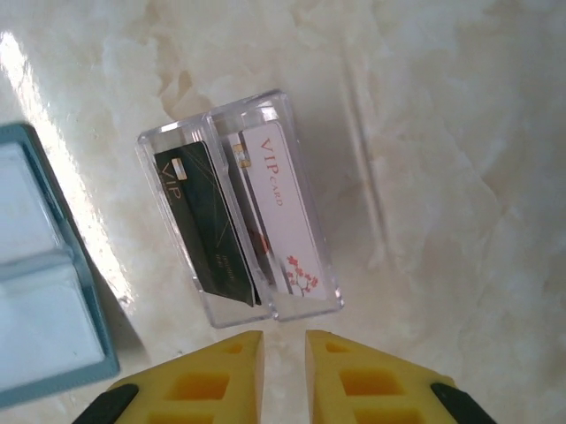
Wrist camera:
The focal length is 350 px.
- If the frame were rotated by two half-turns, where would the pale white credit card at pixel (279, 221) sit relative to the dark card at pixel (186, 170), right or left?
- Right.
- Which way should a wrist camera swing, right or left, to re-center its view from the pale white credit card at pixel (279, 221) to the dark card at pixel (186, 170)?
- Left.
